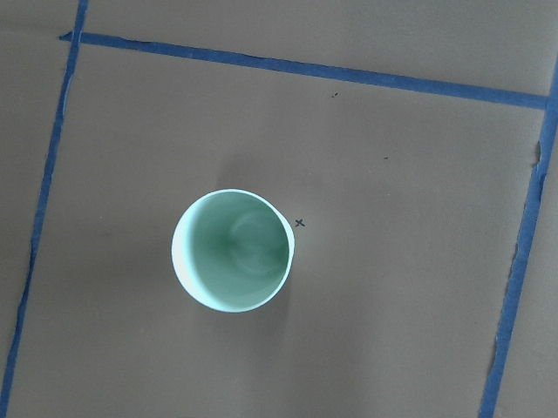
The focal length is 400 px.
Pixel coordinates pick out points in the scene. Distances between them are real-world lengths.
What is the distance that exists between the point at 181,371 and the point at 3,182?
0.795 feet

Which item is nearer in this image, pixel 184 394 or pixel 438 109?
pixel 438 109

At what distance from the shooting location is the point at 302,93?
0.33 metres

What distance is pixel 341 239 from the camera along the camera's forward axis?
1.047 feet

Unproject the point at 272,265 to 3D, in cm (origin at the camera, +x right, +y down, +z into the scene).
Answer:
(-0.6, 4.6, 32.5)

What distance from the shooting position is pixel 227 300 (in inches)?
10.39

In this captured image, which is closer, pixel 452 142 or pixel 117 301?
pixel 452 142

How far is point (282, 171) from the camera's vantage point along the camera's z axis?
1.078 feet

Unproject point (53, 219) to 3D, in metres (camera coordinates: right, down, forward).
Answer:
(-0.206, 0.011, 0.367)

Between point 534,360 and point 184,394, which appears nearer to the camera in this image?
point 534,360

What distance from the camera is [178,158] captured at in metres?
0.34

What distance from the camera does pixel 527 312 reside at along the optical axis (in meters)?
0.29

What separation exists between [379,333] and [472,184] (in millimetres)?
134

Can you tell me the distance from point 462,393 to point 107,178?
13.29 inches

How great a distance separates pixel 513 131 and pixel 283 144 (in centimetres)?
17.2

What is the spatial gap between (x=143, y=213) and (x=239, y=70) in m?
0.15

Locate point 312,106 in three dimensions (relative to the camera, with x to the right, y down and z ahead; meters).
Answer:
(0.026, -0.082, 0.325)

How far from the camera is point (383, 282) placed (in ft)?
1.03

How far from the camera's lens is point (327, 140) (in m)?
0.32

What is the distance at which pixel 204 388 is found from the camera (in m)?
0.34

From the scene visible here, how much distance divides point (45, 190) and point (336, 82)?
10.92 inches
